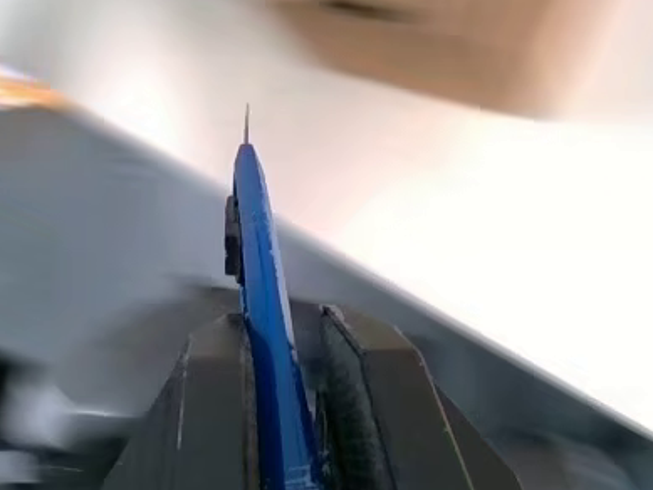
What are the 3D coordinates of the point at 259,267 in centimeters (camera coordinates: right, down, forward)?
(-1.0, 0.3, 9.7)

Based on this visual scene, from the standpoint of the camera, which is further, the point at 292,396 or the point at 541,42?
the point at 541,42

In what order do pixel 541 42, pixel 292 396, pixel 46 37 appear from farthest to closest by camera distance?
1. pixel 46 37
2. pixel 541 42
3. pixel 292 396

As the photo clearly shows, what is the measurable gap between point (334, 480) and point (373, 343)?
16 millimetres

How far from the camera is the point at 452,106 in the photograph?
26.5 centimetres

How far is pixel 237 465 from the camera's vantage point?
0.06 m

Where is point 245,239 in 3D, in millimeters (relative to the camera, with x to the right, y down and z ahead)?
(-13, -1, 103)

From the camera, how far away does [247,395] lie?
70 millimetres

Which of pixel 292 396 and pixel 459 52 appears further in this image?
pixel 459 52

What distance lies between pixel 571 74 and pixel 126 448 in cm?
22.5

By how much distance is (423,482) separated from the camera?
62 mm

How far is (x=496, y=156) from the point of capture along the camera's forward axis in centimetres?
25.4

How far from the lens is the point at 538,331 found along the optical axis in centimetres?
23.8

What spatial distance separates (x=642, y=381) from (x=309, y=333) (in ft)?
0.56

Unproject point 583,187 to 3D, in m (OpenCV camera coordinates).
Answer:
(0.087, -0.020, 0.239)

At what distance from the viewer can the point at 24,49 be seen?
397 millimetres

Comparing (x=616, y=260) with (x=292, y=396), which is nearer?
(x=292, y=396)

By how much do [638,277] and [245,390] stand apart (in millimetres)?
191

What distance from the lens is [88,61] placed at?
0.37 m

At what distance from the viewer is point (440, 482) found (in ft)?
0.21

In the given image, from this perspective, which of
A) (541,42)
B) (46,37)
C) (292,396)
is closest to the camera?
(292,396)
